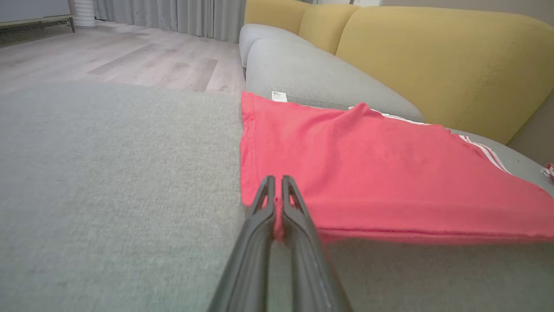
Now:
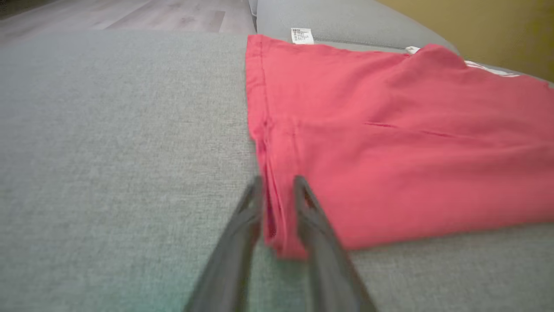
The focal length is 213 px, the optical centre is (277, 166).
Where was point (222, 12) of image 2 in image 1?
[215, 60]
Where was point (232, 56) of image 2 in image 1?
[221, 122]
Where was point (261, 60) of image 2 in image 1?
[245, 128]
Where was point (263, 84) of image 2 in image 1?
[245, 153]
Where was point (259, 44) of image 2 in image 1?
[245, 113]
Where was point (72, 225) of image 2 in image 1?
[68, 286]
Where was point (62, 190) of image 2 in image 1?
[60, 252]
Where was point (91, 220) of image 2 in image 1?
[86, 282]
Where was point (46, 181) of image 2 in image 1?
[46, 242]
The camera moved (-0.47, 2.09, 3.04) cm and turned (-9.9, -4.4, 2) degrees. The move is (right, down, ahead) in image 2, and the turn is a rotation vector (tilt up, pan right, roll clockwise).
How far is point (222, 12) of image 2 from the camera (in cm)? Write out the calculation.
In image 1: (215, 60)
Lens distortion: small
Corrected for the turn = (215, 60) rotated by (9.9, 4.4, -2) degrees = (222, 14)
Disparity in y = 14 - 12 = 2 px, too small to triangulate
Estimated depth ≈ 185.2 cm
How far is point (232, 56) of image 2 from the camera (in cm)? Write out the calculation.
In image 1: (221, 122)
Lens distortion: small
Corrected for the turn = (221, 122) rotated by (9.9, 4.4, -2) degrees = (234, 85)
Disparity in y = 85 - 56 = 29 px
Pixels from centre = 85 - 166 = -81 px
Depth = (focal length * move down - pixels from centre * move ahead) / disparity = (213 * 2.09 - (-81) * 3.04) / 29 = (445.17 - (-246.24)) / 29 = 691.41 / 29 = 23.8 cm
